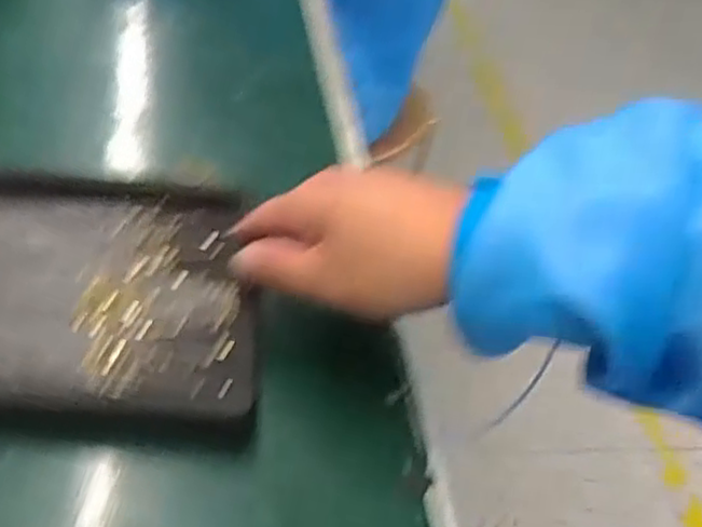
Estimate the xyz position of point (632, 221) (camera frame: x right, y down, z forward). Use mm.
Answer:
(102, -15, 298)

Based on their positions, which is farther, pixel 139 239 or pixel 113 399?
pixel 139 239

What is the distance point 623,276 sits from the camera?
29.7 centimetres

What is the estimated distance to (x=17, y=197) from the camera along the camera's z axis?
0.40 meters

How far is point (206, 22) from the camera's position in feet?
2.85

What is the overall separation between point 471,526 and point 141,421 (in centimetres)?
94.8

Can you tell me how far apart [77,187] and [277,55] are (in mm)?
538

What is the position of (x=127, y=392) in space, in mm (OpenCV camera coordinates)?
(-100, 58, 333)

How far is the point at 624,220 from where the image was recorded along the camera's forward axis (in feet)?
0.98

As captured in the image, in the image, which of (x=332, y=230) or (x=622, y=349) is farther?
(x=332, y=230)

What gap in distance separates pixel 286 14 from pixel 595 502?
870mm

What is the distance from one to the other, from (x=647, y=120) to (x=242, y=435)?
20.5 centimetres

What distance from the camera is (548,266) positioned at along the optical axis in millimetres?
297

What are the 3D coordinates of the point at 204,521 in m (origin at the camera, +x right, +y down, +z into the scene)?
(-0.061, 0.106, 0.308)

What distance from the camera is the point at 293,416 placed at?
35.1cm

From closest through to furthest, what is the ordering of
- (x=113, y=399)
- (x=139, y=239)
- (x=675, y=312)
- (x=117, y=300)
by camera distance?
(x=675, y=312) < (x=113, y=399) < (x=117, y=300) < (x=139, y=239)

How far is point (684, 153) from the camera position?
31.0 centimetres

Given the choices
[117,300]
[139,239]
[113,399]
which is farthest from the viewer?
[139,239]

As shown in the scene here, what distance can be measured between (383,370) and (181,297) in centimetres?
10.6

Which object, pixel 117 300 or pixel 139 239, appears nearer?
pixel 117 300

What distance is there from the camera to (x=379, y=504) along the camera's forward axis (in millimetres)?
338

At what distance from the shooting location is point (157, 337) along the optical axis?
1.179 ft

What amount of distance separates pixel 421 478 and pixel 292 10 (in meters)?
0.63
